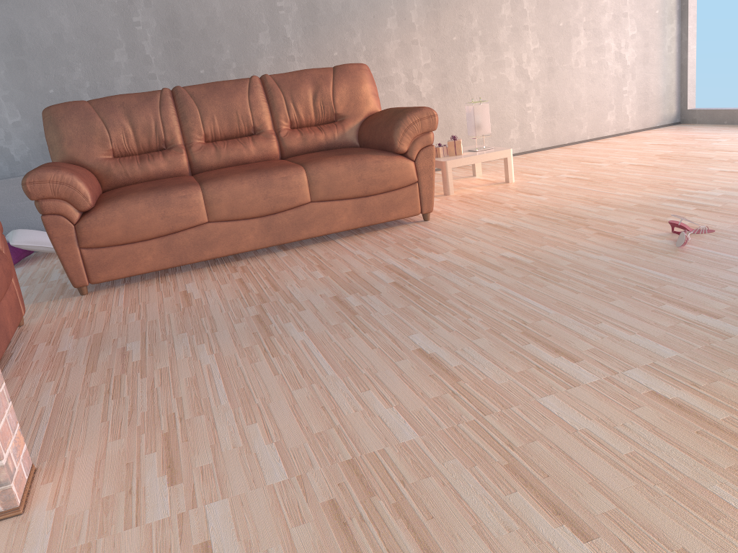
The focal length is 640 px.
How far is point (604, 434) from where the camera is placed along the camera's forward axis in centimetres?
146

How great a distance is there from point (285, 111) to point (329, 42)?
1309 mm

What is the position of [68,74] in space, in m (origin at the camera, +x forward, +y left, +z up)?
(4.50, 2.12, 1.42)

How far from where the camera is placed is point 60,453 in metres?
1.73

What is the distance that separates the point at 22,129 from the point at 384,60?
2.76m

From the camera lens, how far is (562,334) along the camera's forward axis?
2011mm

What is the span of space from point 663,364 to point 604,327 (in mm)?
299

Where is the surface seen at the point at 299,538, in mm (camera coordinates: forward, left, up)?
(1267, 138, -521)

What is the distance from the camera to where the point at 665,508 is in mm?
1206

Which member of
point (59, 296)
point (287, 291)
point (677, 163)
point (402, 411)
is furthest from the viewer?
point (677, 163)

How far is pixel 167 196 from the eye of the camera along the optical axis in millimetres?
3250

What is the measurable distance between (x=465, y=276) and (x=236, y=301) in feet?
3.29

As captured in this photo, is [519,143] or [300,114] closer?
[300,114]

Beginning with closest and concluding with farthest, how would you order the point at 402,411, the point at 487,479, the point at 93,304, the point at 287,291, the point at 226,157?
1. the point at 487,479
2. the point at 402,411
3. the point at 287,291
4. the point at 93,304
5. the point at 226,157

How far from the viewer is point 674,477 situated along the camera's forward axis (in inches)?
50.7

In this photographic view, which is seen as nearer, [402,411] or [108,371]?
[402,411]

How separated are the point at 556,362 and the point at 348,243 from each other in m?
1.86

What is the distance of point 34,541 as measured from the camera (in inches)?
54.2

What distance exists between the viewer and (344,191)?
3.53m

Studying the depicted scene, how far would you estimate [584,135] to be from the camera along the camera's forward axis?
6008 mm

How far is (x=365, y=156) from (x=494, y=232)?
0.84m

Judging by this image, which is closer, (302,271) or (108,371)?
(108,371)

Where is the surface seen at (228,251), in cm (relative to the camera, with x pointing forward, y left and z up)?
(342, 75, 13)
